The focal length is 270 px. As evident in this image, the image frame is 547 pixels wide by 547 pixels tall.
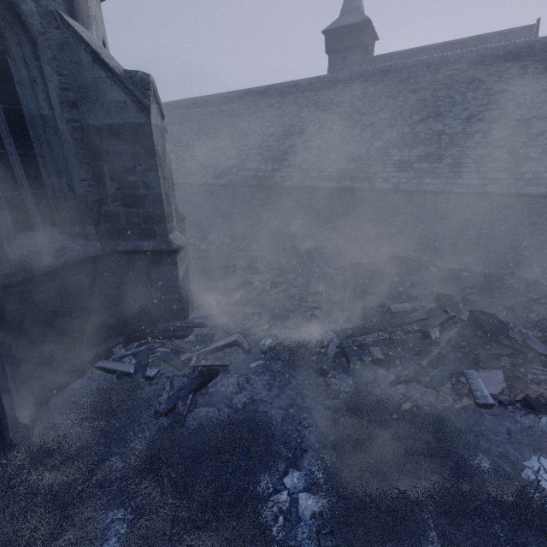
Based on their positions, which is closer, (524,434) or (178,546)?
(178,546)

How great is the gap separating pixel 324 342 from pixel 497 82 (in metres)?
14.7

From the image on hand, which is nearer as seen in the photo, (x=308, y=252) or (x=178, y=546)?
(x=178, y=546)

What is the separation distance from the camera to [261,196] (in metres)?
15.0

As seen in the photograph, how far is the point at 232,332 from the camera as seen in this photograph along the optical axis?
21.5 feet

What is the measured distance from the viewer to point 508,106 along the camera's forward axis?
448 inches

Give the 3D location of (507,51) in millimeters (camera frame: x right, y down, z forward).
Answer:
(11004, -10441, 12875)

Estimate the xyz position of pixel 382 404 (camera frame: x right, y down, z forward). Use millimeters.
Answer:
(1692, 2037, 4246)

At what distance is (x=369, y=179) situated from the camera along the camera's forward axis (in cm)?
1226

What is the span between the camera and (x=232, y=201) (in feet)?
53.0

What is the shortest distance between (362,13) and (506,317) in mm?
30158

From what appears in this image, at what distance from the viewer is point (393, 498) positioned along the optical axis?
10.4ft

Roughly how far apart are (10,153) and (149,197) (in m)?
2.10

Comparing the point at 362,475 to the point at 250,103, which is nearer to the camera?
the point at 362,475

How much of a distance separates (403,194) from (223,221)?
33.4 feet

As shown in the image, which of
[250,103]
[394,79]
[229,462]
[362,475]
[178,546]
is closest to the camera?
[178,546]

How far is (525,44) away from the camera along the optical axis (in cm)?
1268

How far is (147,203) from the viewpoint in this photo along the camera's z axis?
17.9ft

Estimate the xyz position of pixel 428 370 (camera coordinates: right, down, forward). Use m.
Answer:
(3.07, 1.92, 5.41)

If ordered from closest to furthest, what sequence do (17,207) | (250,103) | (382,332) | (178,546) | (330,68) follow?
(178,546)
(17,207)
(382,332)
(250,103)
(330,68)

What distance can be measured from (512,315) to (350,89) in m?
15.0

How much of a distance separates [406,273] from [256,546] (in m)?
8.33

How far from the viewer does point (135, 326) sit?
21.1 ft
